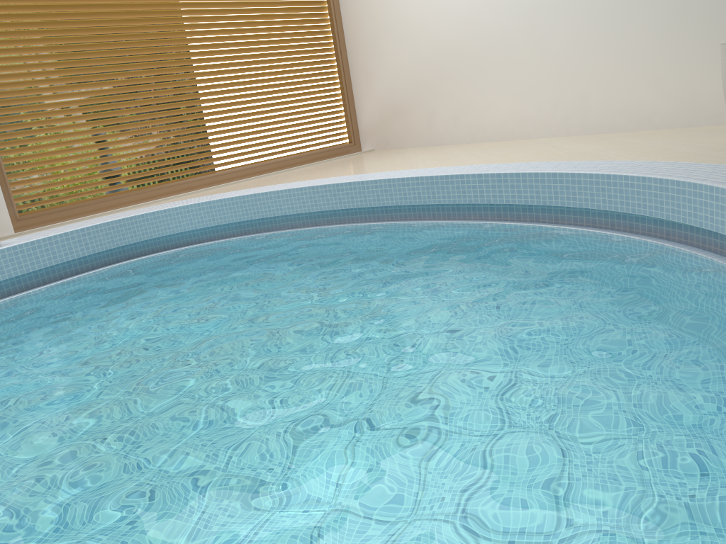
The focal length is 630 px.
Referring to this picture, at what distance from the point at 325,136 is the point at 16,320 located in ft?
16.7

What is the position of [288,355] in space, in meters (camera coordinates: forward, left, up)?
(2.45, 0.29, -0.32)

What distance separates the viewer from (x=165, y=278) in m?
4.03

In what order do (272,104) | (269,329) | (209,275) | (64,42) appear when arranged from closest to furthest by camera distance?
(269,329), (209,275), (64,42), (272,104)

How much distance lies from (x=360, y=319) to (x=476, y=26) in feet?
15.7

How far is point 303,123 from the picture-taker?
7.76 m

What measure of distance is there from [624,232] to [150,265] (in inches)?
124

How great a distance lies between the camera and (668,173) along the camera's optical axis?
3047 millimetres

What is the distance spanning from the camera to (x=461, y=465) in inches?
61.7

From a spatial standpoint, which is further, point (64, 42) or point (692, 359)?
point (64, 42)

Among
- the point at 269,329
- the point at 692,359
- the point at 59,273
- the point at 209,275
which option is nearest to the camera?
the point at 692,359

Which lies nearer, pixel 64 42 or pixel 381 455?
pixel 381 455

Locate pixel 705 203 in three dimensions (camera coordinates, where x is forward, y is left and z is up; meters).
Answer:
(2.74, -1.49, 0.30)

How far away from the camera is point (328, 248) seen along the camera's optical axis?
13.6 feet

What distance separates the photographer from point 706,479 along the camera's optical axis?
1.38 metres

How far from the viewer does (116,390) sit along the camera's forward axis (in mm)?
2371

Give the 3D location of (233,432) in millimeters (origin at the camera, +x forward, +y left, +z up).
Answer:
(1914, 394, -489)

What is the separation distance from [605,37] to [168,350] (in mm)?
4811

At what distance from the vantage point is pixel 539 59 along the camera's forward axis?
609 cm

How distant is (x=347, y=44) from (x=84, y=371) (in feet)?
20.3

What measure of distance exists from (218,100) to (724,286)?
5.76 metres

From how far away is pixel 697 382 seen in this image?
178cm

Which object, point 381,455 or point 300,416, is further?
point 300,416
